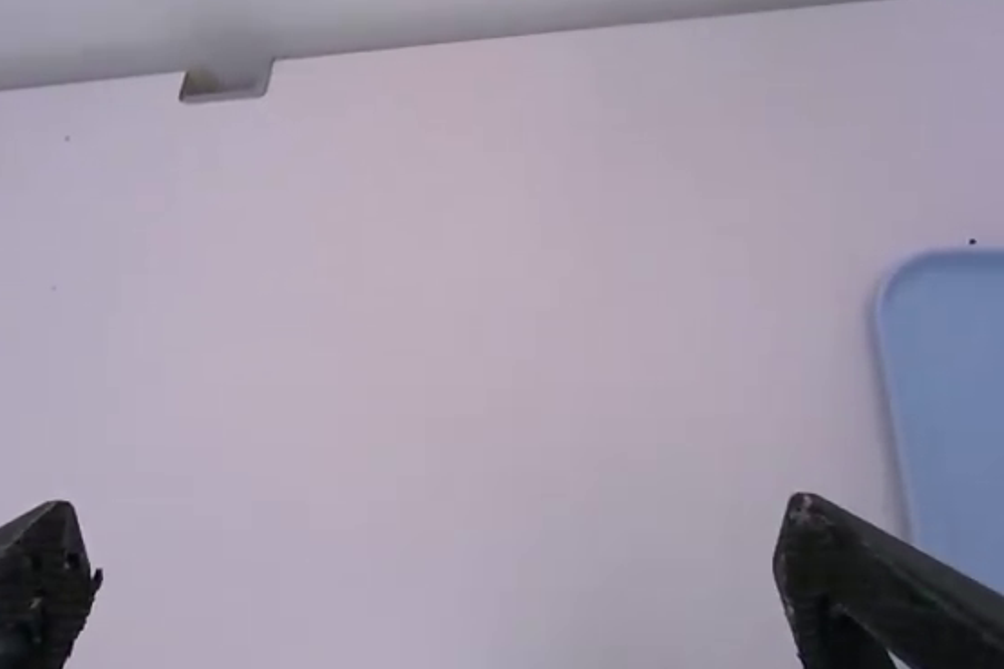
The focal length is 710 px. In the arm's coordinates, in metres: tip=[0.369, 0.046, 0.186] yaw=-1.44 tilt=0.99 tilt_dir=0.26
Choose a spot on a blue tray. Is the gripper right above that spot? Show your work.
Blue tray: at (941, 304)
Where the gripper would land: (547, 637)
Offset right in the picture ≈ 0.187 m
Offset up in the picture ≈ 0.128 m
Picture right, in the arm's axes = (cos(yaw), sin(yaw)) = (cos(-1.44), sin(-1.44)) = (0.130, -0.991)
Picture up, in the arm's axes = (-sin(yaw), cos(yaw)) = (0.991, 0.130)
Move = offset right * picture right + offset up * picture up = 0.187 * (0.130, -0.991) + 0.128 * (0.991, 0.130) = (0.151, -0.169) m
Target = tip + move = (0.369, 0.046) + (0.151, -0.169) = (0.520, -0.123) m
Distance to move = sqrt(0.151^2 + (-0.169)^2) = 0.227 m
Lined up (within 0.02 m)? 0.227 >= 0.02, so no
